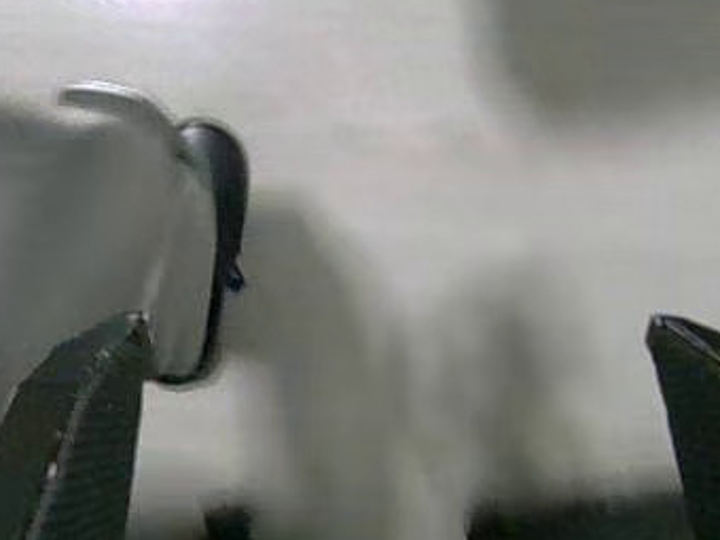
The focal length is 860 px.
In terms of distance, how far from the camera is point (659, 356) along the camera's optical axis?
11.5 cm

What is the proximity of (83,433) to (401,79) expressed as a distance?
1.794ft

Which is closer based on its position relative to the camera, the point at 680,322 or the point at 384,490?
the point at 680,322

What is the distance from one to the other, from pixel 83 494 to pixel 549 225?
0.572 meters

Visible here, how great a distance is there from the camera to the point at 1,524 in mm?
72

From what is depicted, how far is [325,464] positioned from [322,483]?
14 millimetres

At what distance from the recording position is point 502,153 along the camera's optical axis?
2.032 feet

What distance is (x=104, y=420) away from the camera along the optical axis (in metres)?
0.091

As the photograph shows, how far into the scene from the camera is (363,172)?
0.612m

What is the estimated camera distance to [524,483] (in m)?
0.637

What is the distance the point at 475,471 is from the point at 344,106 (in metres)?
0.281

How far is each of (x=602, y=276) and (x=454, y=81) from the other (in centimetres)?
17.9

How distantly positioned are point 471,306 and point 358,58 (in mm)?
195

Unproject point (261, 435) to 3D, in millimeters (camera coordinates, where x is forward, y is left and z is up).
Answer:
(624, 72, -119)

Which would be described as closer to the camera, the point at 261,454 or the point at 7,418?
the point at 7,418

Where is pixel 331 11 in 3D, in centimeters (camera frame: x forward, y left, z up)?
(59.5, 2.0, 18.2)

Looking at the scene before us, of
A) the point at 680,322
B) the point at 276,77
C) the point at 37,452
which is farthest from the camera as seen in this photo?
the point at 276,77

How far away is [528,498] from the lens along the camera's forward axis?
63.7cm

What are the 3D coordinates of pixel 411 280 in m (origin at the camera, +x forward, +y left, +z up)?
(0.624, -0.037, -0.007)

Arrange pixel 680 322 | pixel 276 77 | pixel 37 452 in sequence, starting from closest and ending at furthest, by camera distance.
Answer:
1. pixel 37 452
2. pixel 680 322
3. pixel 276 77

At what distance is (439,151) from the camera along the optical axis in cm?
61.5

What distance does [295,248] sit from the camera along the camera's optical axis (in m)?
0.613

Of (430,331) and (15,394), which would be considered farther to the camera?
(430,331)
